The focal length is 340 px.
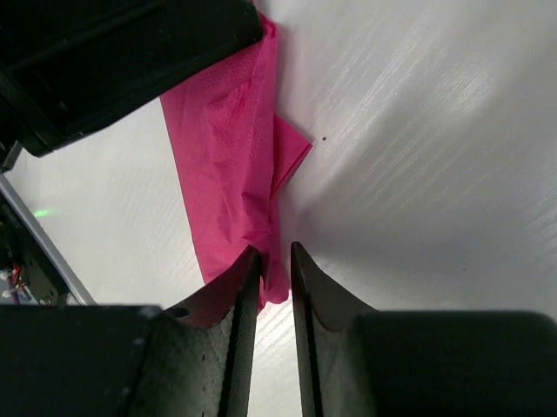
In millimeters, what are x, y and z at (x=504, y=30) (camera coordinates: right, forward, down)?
(61, 91, -48)

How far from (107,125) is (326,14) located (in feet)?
0.273

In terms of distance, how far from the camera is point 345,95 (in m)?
0.122

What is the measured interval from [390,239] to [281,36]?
87 mm

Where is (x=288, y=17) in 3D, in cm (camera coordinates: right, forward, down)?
(0.3, 12.4, -7.0)

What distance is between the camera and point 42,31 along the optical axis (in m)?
0.096

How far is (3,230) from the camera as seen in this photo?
339 mm

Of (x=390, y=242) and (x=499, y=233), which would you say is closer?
(x=499, y=233)

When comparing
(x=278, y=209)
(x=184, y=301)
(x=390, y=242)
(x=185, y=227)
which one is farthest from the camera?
(x=185, y=227)

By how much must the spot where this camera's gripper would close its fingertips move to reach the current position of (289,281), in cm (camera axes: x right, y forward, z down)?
(0.7, 1.5, 1.7)

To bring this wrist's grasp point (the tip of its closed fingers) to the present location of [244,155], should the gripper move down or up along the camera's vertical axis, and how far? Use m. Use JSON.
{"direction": "up", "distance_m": 0.040}

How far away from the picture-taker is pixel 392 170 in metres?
0.120

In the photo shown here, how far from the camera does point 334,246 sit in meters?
0.144

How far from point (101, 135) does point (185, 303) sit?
17.9cm

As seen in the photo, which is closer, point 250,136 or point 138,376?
point 138,376

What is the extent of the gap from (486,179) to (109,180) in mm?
220

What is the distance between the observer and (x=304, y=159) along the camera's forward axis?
13.9cm

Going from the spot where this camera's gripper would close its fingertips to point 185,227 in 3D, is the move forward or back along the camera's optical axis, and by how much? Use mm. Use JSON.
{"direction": "forward", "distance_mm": 48}

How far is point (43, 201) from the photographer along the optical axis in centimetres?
30.5

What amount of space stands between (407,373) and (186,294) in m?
0.207

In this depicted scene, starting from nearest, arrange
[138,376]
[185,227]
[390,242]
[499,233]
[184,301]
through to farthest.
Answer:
1. [138,376]
2. [184,301]
3. [499,233]
4. [390,242]
5. [185,227]

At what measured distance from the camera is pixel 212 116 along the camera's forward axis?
0.145 meters

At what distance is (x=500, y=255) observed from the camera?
10.9 centimetres

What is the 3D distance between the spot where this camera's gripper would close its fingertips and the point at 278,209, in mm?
18

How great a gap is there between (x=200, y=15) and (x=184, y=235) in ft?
0.404

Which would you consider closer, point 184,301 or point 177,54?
point 184,301

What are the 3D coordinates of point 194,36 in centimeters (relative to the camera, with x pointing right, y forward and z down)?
(-2.9, 11.5, -5.8)
